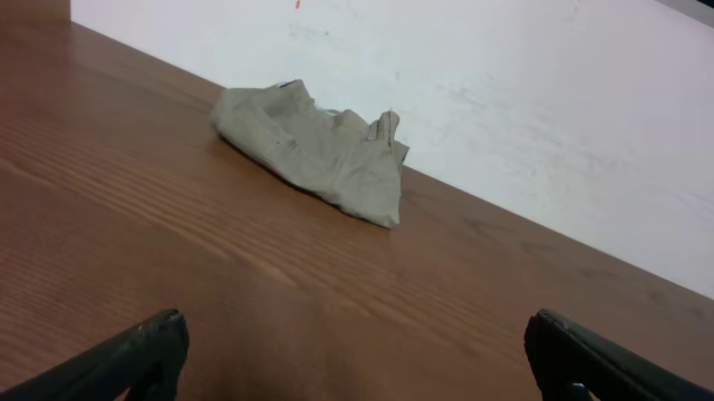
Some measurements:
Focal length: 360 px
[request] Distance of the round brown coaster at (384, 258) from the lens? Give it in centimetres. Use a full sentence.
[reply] I'd need a view that shows the round brown coaster, and this one doesn't.
[request] Tell me the distance between the camera and the point at (140, 349). Give it in centimetres. Tell me briefly.
[reply] Around 7.5 cm.
